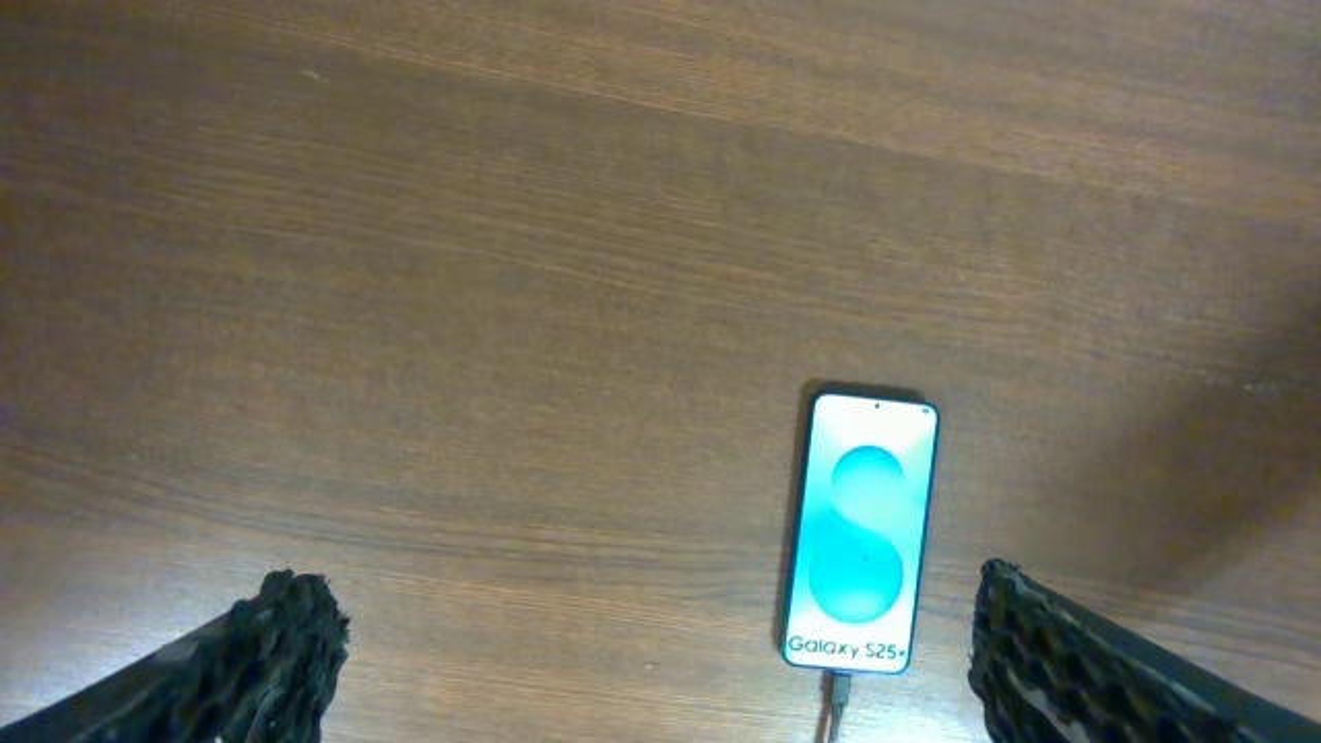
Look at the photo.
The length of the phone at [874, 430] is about 160mm.
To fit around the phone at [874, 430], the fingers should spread 76mm.
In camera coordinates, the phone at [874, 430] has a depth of 381mm.
